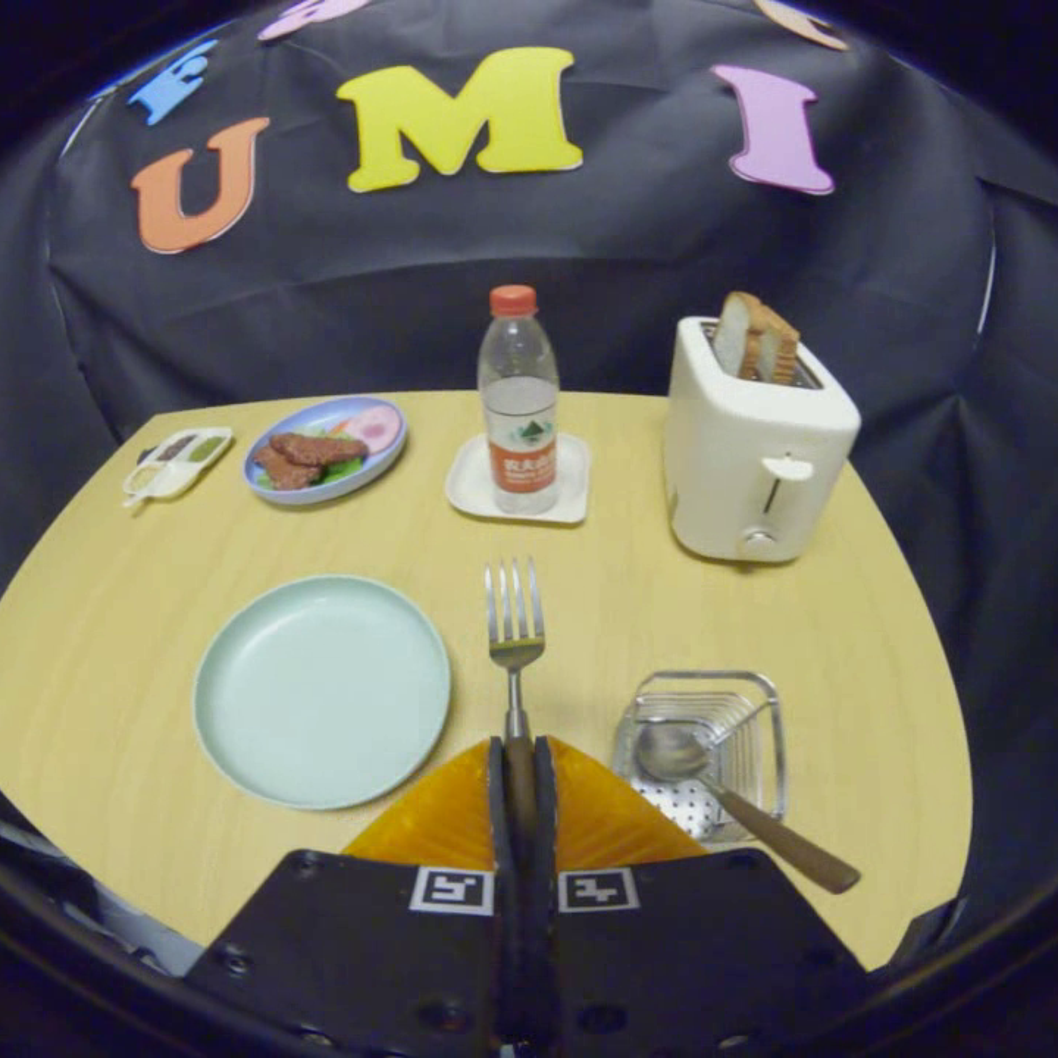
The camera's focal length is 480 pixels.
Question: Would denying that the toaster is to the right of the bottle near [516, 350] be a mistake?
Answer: yes

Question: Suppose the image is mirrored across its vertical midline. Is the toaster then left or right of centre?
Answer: left

